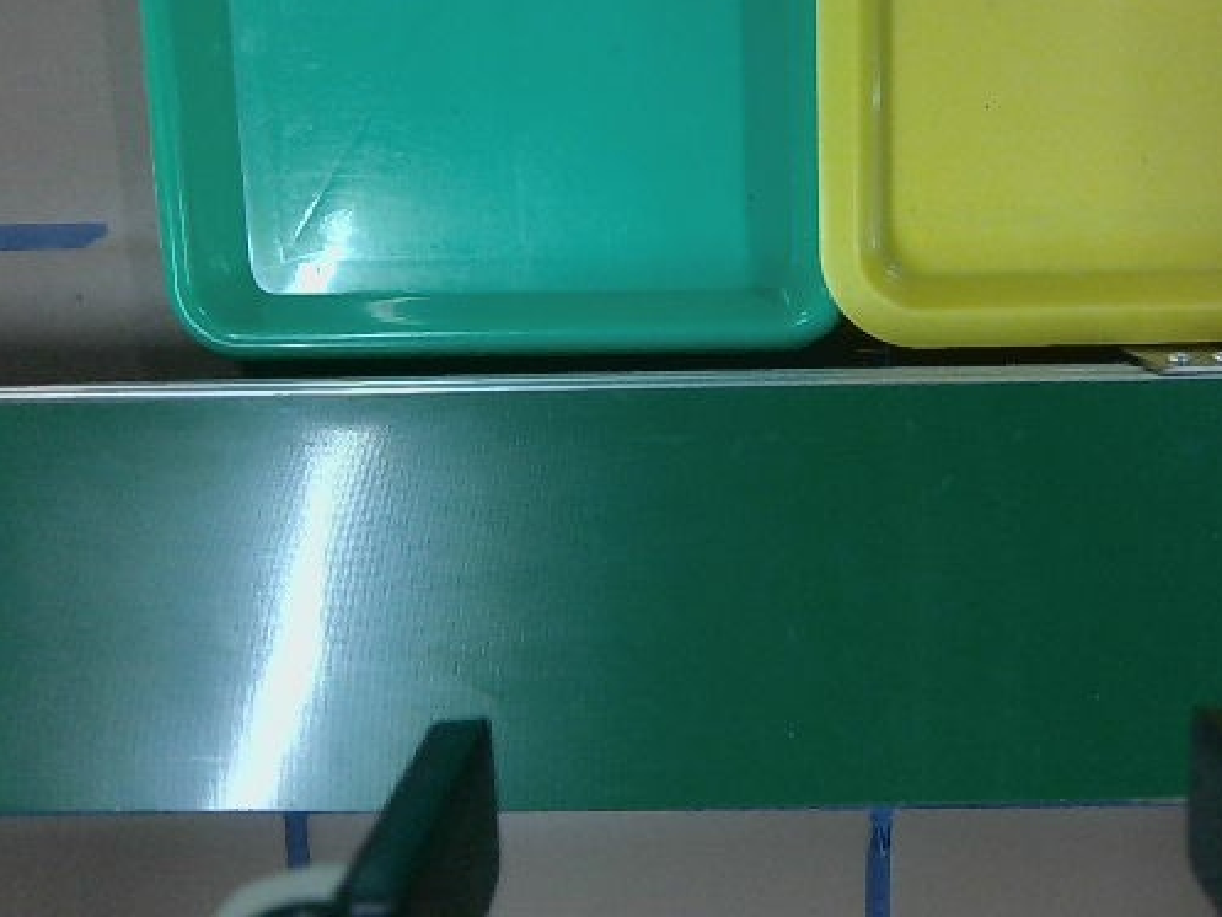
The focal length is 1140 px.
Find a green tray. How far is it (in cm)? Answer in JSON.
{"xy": [480, 8], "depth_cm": 42.5}
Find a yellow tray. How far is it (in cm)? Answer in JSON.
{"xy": [1178, 1], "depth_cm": 42.2}
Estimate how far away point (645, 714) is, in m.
0.40
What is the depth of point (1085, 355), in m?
0.42
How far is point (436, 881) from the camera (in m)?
0.12
